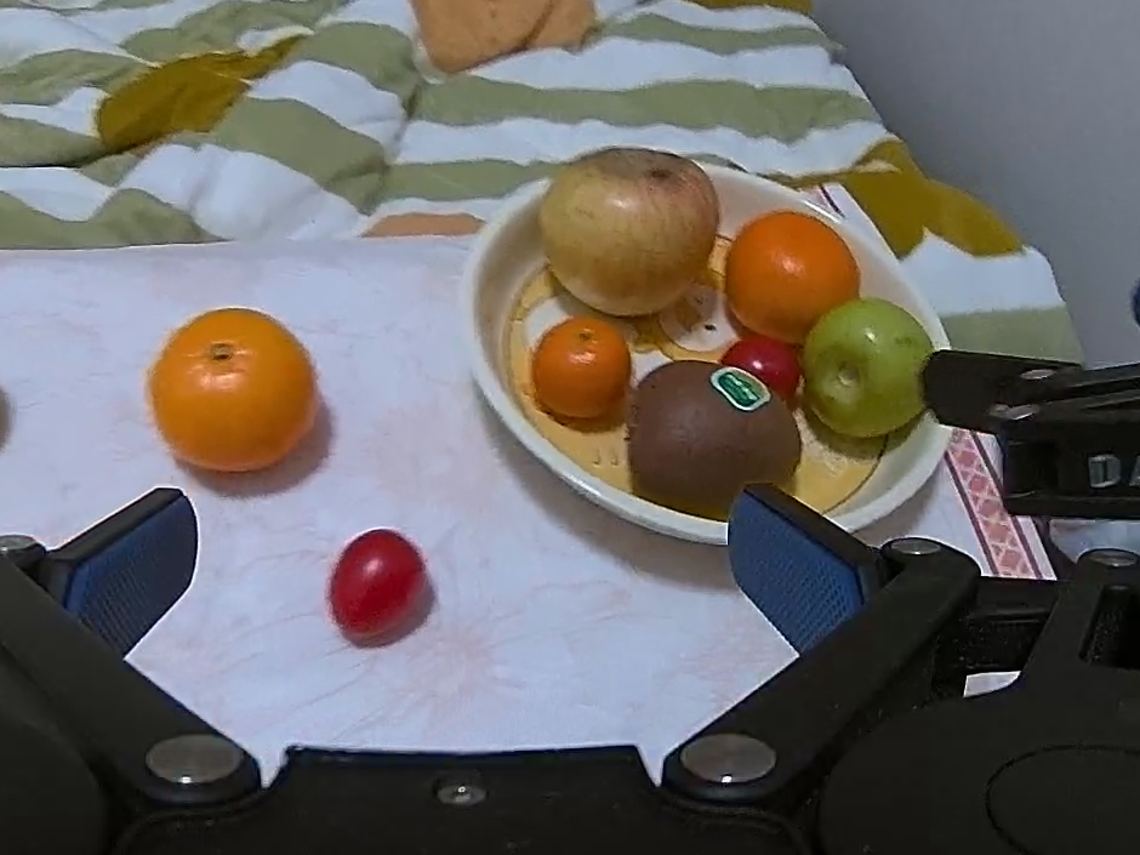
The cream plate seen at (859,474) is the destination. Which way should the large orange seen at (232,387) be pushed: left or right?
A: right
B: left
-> A
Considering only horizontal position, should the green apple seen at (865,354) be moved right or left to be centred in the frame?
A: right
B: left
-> B
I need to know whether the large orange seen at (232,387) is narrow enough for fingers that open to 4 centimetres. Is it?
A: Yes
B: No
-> B
